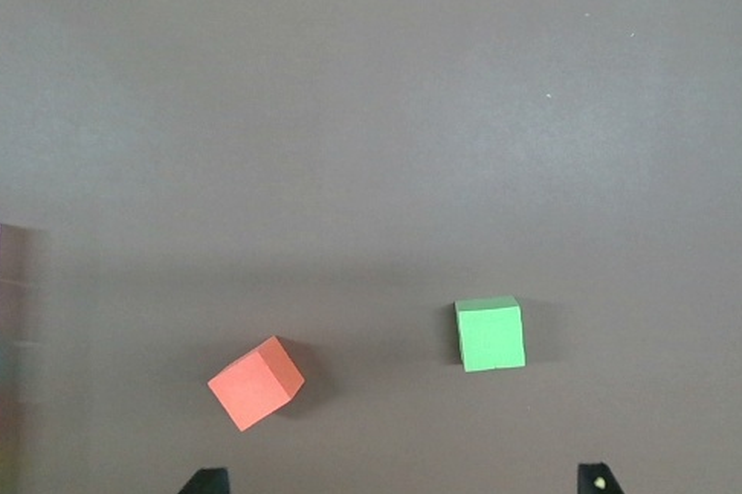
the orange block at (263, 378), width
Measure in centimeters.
7.6 centimeters.
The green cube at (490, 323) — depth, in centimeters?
56.1 centimeters.
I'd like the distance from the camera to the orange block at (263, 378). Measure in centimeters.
57.6 centimeters.
